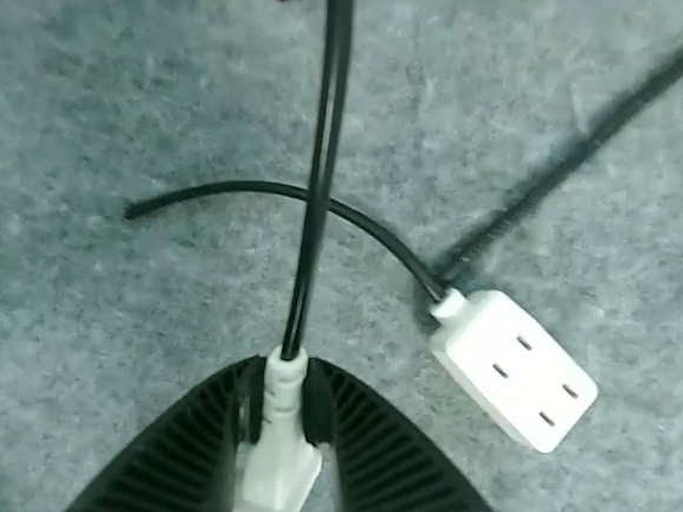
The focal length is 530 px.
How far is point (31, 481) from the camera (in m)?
0.215
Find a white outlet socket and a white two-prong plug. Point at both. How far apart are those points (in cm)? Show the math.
White outlet socket: pixel (513, 368), depth ≈ 16.5 cm
White two-prong plug: pixel (276, 468), depth ≈ 12.0 cm
Offset in the image plane ≈ 7.0 cm
Depth offset = 16.5 − 12.0 = 4.5 cm
Distance = √(offset in the image plane² + depth offset²) = √(7.0² + 4.5²) = 8.3 cm
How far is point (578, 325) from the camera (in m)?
0.182
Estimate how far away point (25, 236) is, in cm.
19.9
